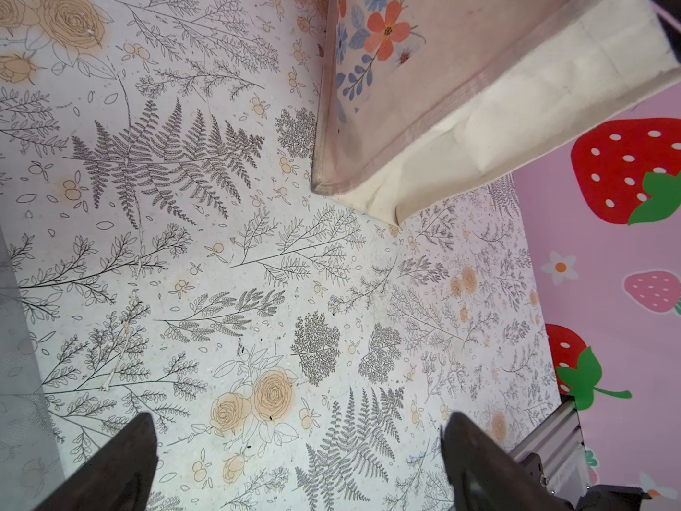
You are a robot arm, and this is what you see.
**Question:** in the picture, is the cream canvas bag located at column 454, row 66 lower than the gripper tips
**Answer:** No.

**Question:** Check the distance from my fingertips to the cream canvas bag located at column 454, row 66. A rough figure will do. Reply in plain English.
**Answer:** Straight-line range from the fingertips to the cream canvas bag located at column 454, row 66: 0.24 m.

